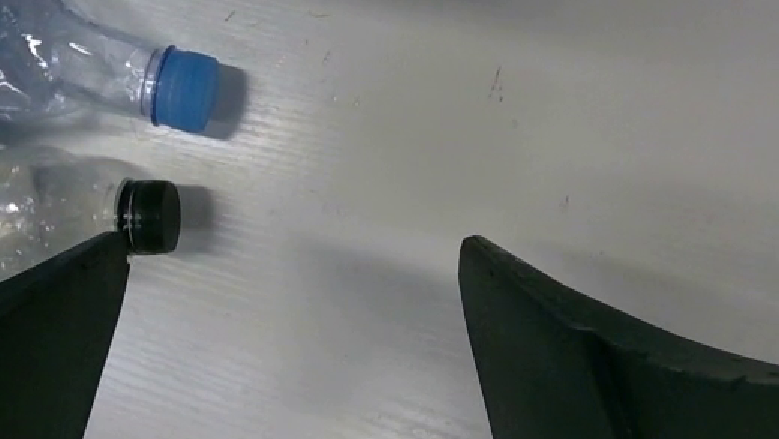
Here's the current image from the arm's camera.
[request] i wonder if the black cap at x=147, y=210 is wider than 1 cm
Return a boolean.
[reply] true
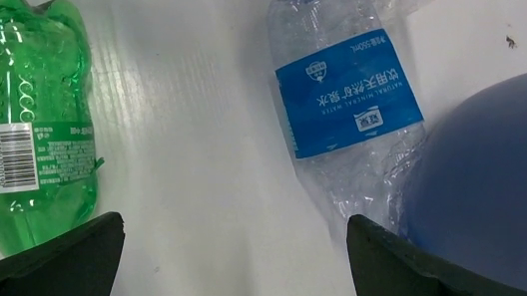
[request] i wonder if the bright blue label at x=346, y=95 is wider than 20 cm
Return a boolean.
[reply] false
